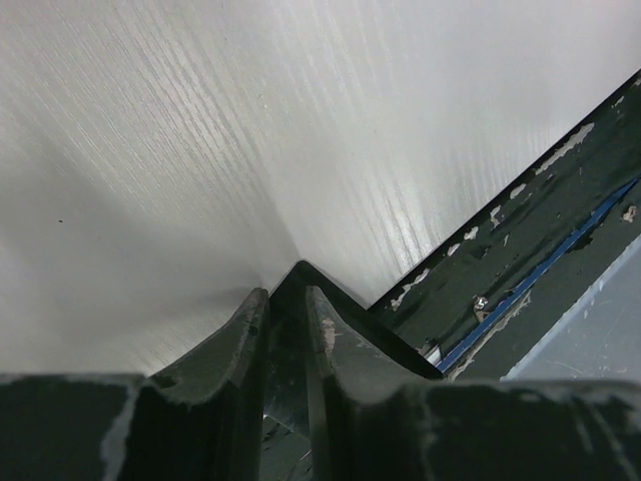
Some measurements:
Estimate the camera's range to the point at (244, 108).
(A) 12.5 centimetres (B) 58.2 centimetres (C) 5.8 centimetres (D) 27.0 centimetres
A

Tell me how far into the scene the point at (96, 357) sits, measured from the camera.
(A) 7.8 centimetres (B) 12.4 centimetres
B

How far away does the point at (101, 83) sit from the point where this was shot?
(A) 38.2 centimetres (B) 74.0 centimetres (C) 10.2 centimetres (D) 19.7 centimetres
C

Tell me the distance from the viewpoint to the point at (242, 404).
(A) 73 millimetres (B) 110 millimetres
A

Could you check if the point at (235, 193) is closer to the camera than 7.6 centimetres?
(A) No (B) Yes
A

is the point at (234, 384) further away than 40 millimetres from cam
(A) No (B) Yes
B

